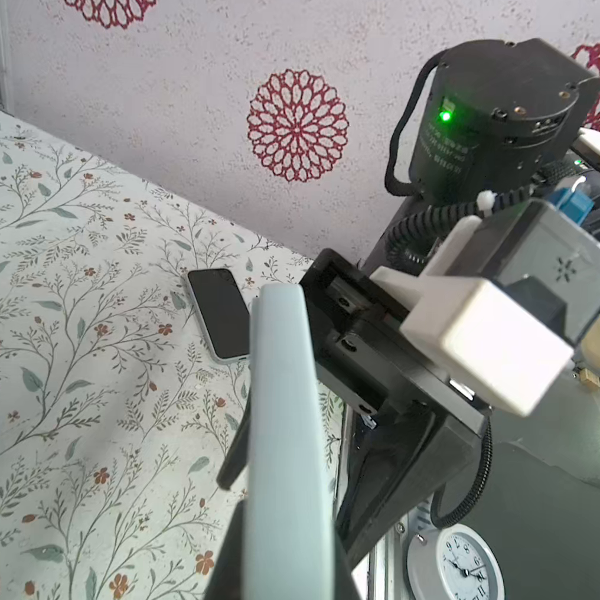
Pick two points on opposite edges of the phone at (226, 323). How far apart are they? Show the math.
Real span ≈ 14.0 cm
Edges: (207, 269), (239, 358)
Apparent span = √((239 - 207)² + (358 - 269)²) = 95 px
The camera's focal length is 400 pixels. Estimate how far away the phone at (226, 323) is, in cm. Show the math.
Distance = focal length · real span / apparent span = 400 · 14.0 / 95 = 58.9 cm
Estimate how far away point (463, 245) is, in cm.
11.9
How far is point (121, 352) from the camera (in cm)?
47.1
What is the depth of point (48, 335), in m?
0.45
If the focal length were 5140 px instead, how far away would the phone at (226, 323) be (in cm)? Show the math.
Distance = focal length · real span / apparent span = 5140 · 14.0 / 95 = 757.5 cm
